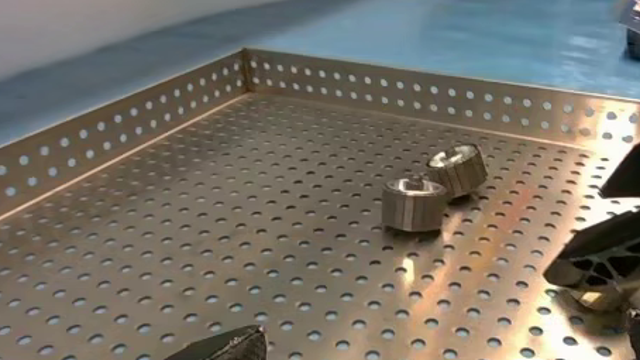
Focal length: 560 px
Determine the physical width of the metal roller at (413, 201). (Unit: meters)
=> 0.034
